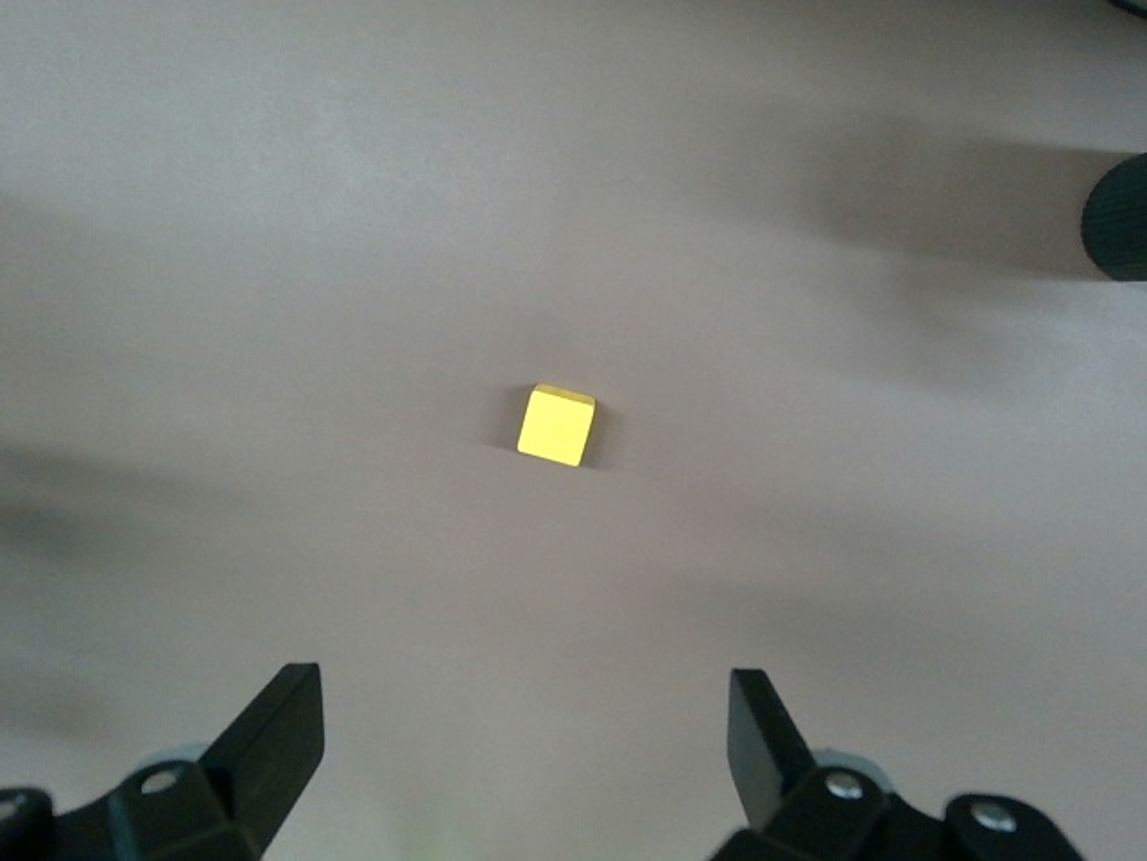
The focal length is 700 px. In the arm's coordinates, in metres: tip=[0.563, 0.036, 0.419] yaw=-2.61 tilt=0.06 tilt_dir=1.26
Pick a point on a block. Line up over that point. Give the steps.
Block: at (558, 426)
Where the gripper would land: (581, 434)
Offset right in the image ≈ -0.017 m
Offset up in the image ≈ 0.007 m
Image right, in the arm's axes = (cos(yaw), sin(yaw)) = (cos(-2.61), sin(-2.61)) = (-0.862, -0.507)
Image up, in the arm's axes = (-sin(yaw), cos(yaw)) = (0.507, -0.862)
Move = offset right * image right + offset up * image up = -0.017 * (-0.862, -0.507) + 0.007 * (0.507, -0.862) = (0.018, 0.003) m
New position = tip + move = (0.563, 0.036) + (0.018, 0.003) = (0.581, 0.039) m
Distance to move = sqrt(0.018^2 + 0.003^2) = 0.018 m
Lined up before the move (within 0.02 m)? 0.018 < 0.02, so yes
